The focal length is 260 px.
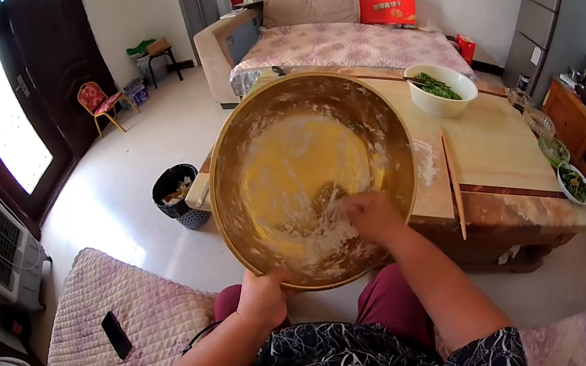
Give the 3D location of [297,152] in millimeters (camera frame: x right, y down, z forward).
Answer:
(7, -50, 409)

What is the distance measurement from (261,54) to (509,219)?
1696mm

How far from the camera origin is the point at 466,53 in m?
1.698

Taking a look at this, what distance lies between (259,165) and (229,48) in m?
1.541

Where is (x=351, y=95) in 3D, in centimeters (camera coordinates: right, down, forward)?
(8.9, -13.8, 37.8)

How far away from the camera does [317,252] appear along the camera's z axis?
0.423 metres

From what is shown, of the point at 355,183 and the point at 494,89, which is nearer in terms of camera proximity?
the point at 355,183

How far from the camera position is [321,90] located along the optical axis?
367mm

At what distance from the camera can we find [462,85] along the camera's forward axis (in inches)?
31.65

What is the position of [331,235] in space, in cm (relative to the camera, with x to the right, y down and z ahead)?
(6.7, 9.2, 43.8)

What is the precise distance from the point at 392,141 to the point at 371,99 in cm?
8.4

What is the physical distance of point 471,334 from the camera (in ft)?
0.739

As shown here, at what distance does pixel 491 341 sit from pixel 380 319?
31.8 cm

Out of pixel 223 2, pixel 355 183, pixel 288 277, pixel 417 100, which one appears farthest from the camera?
pixel 223 2

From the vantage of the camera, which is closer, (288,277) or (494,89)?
(288,277)

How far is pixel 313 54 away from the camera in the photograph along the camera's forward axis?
59.41 inches

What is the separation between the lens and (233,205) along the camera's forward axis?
1.217ft

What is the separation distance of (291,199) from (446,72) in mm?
936

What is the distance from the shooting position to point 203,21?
2.626m

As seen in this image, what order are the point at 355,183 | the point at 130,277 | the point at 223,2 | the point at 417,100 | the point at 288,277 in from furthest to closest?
the point at 223,2 > the point at 417,100 > the point at 130,277 > the point at 355,183 > the point at 288,277

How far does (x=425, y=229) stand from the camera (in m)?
0.620

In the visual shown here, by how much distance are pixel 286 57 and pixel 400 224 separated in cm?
151.7
